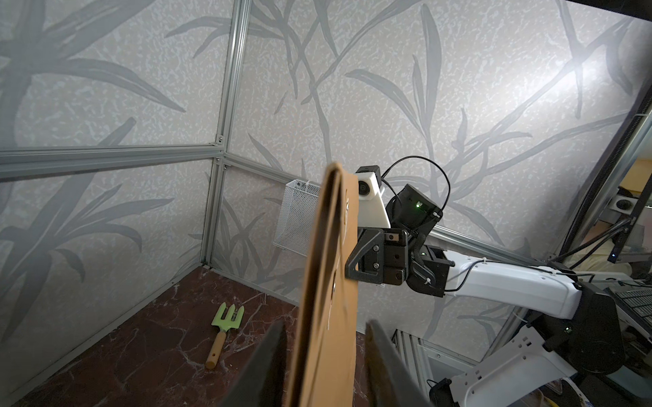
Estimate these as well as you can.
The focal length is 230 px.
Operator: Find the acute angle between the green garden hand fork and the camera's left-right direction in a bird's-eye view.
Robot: 85 deg.
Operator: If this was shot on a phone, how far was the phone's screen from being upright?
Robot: 17 deg.
